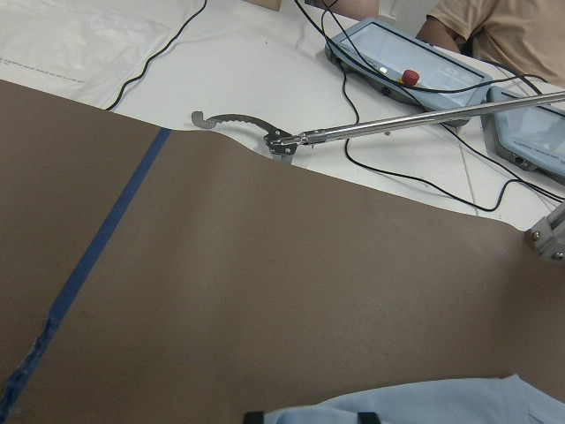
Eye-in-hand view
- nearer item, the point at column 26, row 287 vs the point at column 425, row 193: The point at column 26, row 287.
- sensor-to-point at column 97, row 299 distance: 0.259 metres.
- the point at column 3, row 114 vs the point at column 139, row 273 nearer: The point at column 139, row 273.
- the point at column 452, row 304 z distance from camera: 0.327 metres.
